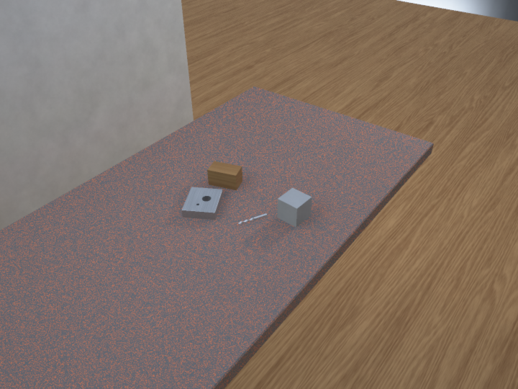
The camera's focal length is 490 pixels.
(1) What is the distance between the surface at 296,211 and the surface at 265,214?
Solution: ~2.9 inches
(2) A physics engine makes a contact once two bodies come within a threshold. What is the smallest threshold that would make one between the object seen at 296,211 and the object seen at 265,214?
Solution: ~0.8 inches
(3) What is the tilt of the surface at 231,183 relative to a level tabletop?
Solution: ~90 deg
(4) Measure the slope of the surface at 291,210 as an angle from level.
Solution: ~89 deg
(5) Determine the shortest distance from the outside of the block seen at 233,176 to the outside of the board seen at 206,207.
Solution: ~1.1 inches
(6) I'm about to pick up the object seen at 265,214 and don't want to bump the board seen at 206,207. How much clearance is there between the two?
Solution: ~1.8 inches
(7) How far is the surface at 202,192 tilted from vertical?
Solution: ~89 deg
